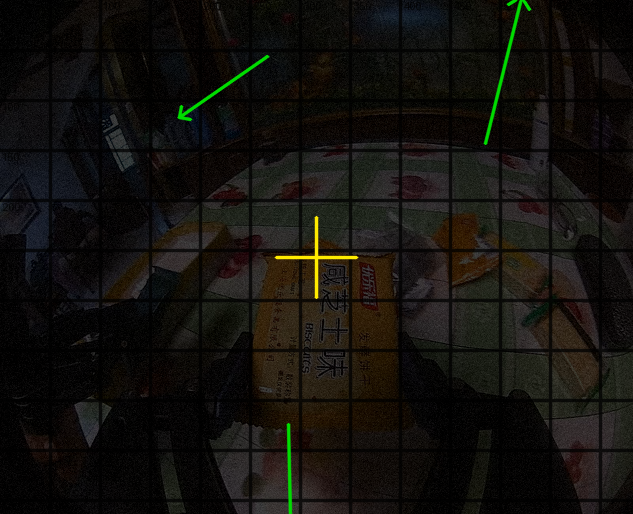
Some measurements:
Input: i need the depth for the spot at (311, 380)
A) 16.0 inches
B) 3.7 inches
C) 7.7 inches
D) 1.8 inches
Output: B
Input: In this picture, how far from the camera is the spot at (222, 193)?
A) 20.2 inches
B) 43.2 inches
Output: A
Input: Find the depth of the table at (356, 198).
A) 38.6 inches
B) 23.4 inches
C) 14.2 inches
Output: C
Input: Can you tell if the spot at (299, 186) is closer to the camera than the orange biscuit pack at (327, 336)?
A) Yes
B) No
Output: B
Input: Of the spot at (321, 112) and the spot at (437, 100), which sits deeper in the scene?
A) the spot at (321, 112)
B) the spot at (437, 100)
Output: A
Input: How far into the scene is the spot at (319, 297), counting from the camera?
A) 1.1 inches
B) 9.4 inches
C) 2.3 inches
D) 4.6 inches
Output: D
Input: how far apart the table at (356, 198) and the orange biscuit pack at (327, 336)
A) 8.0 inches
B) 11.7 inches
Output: B
